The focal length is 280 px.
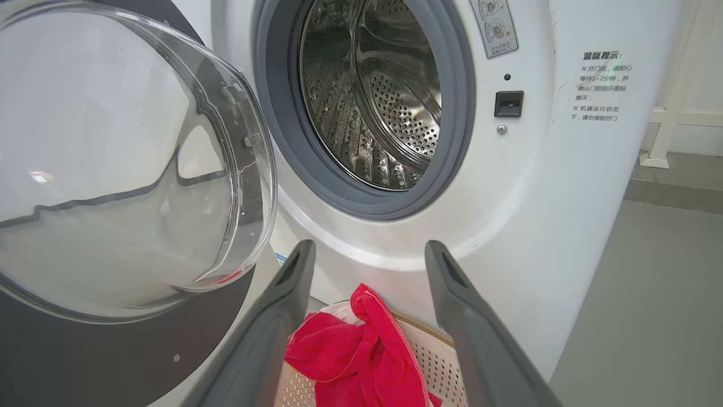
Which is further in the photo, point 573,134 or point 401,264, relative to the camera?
point 401,264

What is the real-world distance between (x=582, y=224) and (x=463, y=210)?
0.379 ft

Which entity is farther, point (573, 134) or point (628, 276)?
point (628, 276)

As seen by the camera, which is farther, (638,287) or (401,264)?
(638,287)

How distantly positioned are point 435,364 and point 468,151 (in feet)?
1.093

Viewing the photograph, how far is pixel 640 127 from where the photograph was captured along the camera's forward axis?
7.25 inches

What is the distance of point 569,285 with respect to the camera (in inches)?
10.63

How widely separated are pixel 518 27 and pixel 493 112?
69mm

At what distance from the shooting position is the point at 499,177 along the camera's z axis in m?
0.278

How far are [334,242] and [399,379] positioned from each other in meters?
0.238

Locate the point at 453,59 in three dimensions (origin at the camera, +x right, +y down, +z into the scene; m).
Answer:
(0.084, -0.129, 0.251)

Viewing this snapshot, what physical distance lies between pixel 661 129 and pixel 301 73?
1019 millimetres

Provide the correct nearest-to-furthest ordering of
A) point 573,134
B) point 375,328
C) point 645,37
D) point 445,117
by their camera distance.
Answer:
point 645,37
point 573,134
point 445,117
point 375,328

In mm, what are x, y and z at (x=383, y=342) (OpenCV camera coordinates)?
(35, 230, 441)

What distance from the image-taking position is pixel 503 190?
0.917 feet

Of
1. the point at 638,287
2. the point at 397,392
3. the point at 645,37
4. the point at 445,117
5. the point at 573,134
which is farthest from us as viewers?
the point at 638,287

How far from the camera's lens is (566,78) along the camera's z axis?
196 mm

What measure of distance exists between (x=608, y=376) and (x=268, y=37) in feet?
2.474

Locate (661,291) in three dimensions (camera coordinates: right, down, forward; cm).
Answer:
(62.6, 19.3, 54.4)

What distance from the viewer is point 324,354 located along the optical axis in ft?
1.392

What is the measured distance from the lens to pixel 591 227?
0.766 ft

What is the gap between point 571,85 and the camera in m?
0.196

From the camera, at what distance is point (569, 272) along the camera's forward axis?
264 mm
